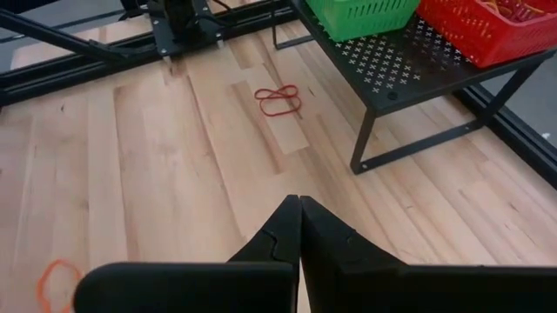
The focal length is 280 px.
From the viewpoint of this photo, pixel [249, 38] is 56.7 cm away.
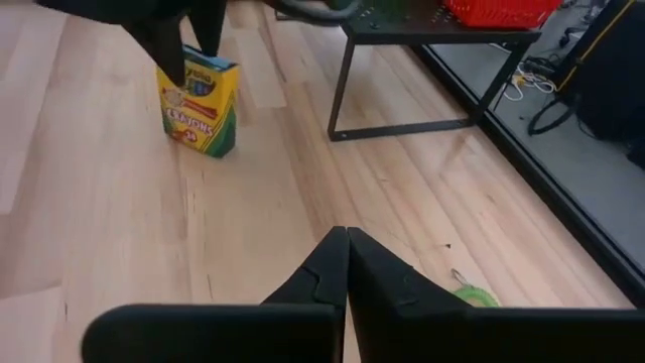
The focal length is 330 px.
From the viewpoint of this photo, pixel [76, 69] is 40.4 cm away.
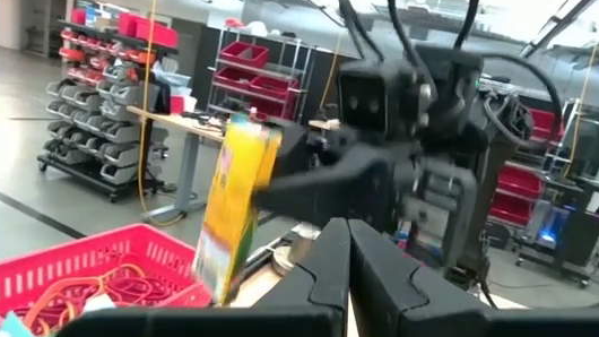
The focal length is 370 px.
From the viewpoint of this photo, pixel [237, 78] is 520.0 cm away.
